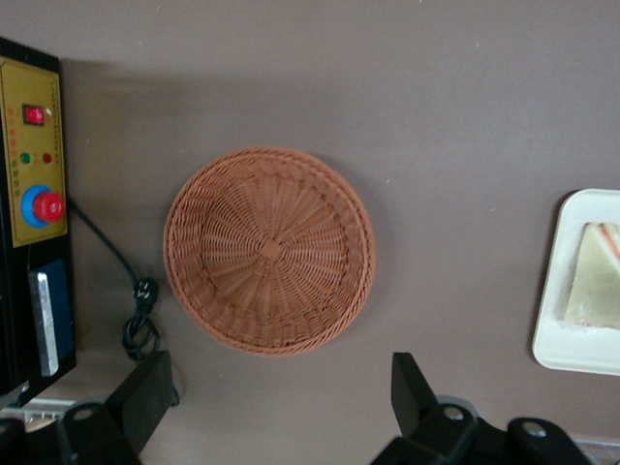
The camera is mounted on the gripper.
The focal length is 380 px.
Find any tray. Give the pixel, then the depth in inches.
(573, 354), 21.7in
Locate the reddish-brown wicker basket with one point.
(267, 249)
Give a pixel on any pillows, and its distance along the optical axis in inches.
Pillows not visible.
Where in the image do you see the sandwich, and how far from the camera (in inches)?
(593, 292), 20.8in
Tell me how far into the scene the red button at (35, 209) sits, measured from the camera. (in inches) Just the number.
19.4
